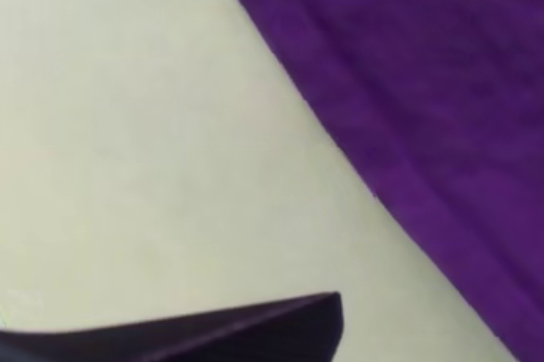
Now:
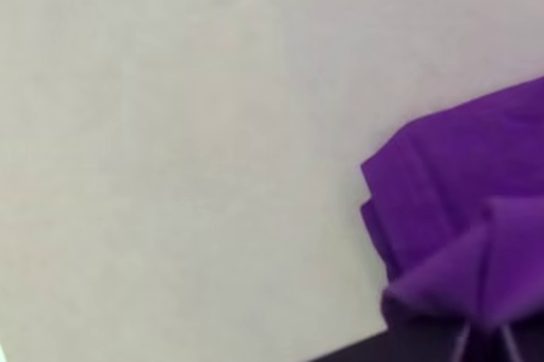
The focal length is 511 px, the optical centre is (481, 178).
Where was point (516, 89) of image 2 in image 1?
out of view
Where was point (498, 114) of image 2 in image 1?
out of view
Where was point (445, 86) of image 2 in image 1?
out of view
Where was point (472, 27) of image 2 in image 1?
out of view
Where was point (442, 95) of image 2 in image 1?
out of view
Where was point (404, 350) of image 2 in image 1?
on the gripper
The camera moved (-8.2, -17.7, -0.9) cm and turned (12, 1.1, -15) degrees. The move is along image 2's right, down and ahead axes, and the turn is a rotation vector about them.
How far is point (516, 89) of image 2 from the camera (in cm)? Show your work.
Same point in image 1: out of view, so can't triangulate
Estimated depth ≈ 18.7 cm
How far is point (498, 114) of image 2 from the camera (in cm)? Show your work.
Same point in image 1: out of view, so can't triangulate
Estimated depth ≈ 18.5 cm
